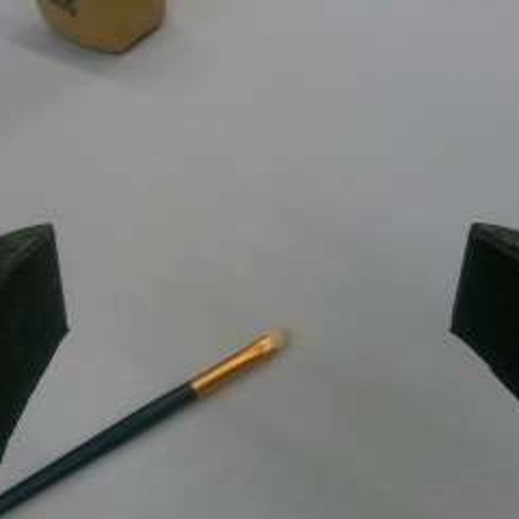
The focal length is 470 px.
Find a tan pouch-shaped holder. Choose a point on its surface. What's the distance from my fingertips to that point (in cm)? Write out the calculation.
Where the fingertips would meet: pixel (263, 286), depth ≈ 11.2 cm
Tan pouch-shaped holder: pixel (98, 22), depth ≈ 28.1 cm
Forward = object depth - fingertip depth = 28.1 - 11.2 = 16.9 cm
Right of the fingertips ≈ -8.6 cm
Down from the fingertips ≈ -14.9 cm
Straight-line distance = √(forward² + right² + down²) = √(16.9² + (-8.6)² + (-14.9)²) = 24.1 cm
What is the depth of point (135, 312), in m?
0.200
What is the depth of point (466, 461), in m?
0.162
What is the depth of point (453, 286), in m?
0.199
